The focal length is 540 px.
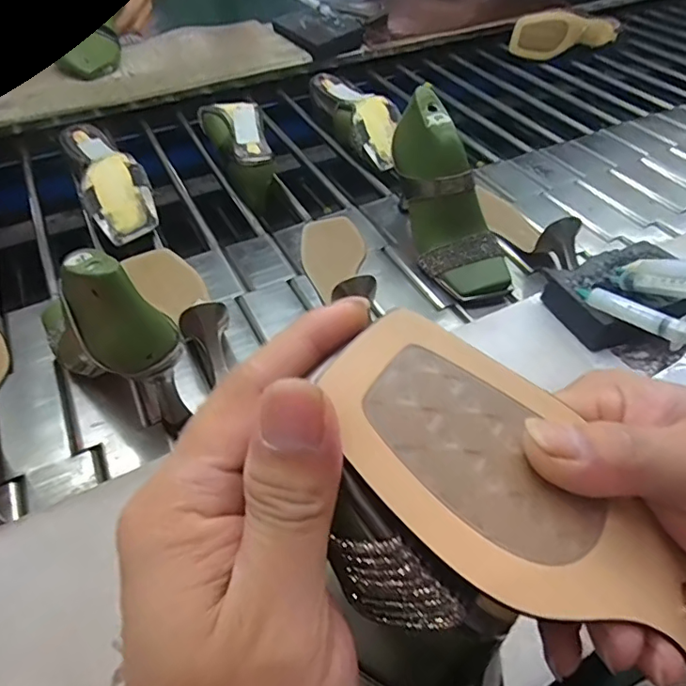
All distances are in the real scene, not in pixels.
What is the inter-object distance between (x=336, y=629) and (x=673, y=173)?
880 millimetres

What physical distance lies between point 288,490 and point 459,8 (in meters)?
1.36

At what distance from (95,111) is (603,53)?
3.356 ft

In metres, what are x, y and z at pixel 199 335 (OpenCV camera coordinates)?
(-0.135, -0.008, 0.504)

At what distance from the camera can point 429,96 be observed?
0.58 m

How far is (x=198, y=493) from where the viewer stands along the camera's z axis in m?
0.14

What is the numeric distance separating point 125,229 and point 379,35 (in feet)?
2.29

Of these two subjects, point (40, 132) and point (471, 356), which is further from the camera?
point (40, 132)

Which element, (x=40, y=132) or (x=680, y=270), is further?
(x=40, y=132)

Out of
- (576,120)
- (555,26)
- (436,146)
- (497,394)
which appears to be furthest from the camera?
(555,26)

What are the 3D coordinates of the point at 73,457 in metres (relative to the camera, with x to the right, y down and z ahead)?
(-0.235, 0.100, 0.468)

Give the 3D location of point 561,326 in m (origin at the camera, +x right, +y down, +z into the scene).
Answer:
(0.201, -0.015, 0.492)

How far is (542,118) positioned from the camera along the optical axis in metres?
0.92

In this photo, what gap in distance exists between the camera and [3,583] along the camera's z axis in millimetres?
348

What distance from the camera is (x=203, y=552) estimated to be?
0.438 feet

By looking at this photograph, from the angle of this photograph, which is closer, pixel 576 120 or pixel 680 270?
pixel 680 270

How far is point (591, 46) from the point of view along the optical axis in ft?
3.64

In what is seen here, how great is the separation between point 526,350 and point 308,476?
1.278ft

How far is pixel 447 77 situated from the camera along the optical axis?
1046 millimetres

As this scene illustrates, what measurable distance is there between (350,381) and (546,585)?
78 millimetres

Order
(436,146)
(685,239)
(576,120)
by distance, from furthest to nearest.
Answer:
(576,120) > (685,239) > (436,146)

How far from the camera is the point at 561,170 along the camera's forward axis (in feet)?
2.60

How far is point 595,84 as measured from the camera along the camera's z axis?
104.0 cm
